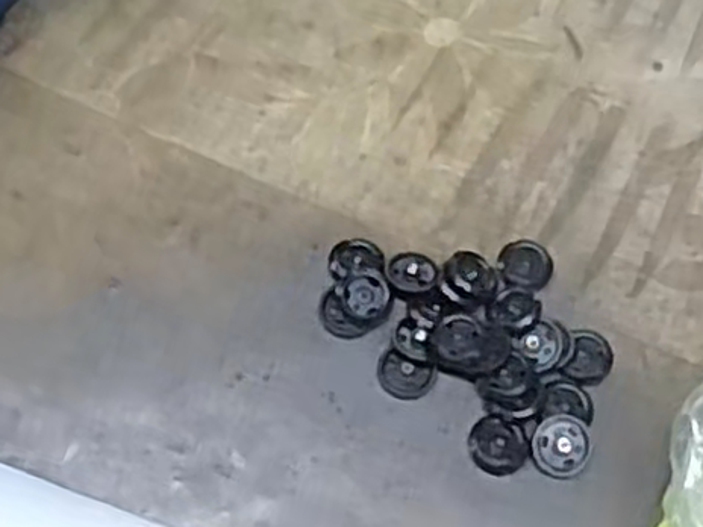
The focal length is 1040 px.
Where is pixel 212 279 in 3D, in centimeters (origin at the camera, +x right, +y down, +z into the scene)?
(-4.9, 0.6, 37.7)

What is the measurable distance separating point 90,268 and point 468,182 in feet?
0.47

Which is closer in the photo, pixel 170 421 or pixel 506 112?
pixel 170 421

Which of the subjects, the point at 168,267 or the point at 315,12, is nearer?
the point at 168,267

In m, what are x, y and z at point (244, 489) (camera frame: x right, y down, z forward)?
(-0.034, 0.073, 0.343)

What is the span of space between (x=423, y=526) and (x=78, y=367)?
0.13m

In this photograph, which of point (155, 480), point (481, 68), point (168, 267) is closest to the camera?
point (155, 480)

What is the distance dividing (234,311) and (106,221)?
60mm

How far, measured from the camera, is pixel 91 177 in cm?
39.6

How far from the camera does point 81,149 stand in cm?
40.0

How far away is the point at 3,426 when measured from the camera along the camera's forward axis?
349 millimetres

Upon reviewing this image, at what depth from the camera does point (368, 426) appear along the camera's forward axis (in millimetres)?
356

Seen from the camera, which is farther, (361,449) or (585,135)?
(585,135)

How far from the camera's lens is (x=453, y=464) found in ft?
1.15

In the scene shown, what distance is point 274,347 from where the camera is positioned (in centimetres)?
36.6

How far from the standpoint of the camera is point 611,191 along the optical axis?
0.40 meters

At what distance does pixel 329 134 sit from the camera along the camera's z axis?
0.41 meters

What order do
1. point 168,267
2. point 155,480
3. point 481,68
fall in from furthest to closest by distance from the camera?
point 481,68
point 168,267
point 155,480

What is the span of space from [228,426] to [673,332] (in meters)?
0.16

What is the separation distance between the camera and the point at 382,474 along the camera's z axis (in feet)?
1.14

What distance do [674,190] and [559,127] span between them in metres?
0.05

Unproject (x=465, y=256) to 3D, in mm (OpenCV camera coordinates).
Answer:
(42, -2, 379)

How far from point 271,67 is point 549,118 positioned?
0.11m
